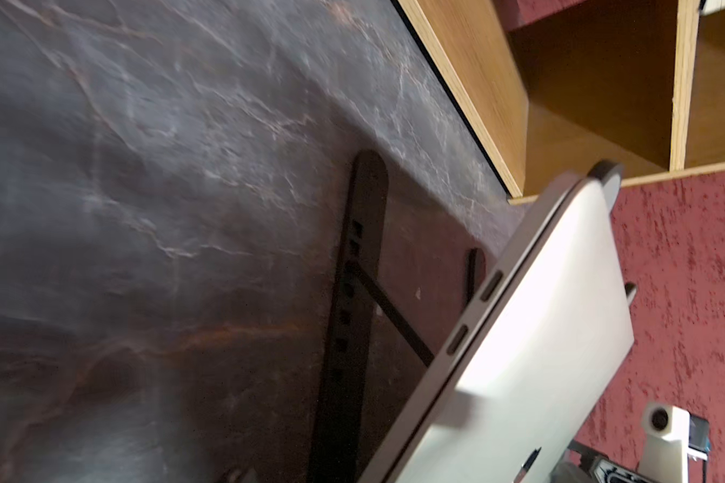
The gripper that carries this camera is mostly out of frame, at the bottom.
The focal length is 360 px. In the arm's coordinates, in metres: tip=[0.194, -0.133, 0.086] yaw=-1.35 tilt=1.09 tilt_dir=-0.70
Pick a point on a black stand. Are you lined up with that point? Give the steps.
Black stand: pixel (356, 288)
Where the gripper would land, going straight down: (402, 481)
Gap right in the image ≈ 0.070 m (measured in the arm's xy plane; from this camera angle, the point appears left of the landing spot)
Gap up in the image ≈ 0.055 m
Image right, in the arm's axes = (cos(yaw), sin(yaw)) = (cos(-1.35), sin(-1.35)) = (0.219, -0.976)
Image up, in the arm's axes = (-sin(yaw), cos(yaw)) = (0.976, 0.219)
Move = gap right * image right + gap up * image up = 0.070 * (0.219, -0.976) + 0.055 * (0.976, 0.219) = (0.069, -0.056) m
Goal = tip + move = (0.194, -0.133) + (0.069, -0.056) = (0.263, -0.189) m
Distance to move = sqrt(0.069^2 + (-0.056)^2) = 0.089 m
Lined up (within 0.02 m)? 0.089 >= 0.02, so no
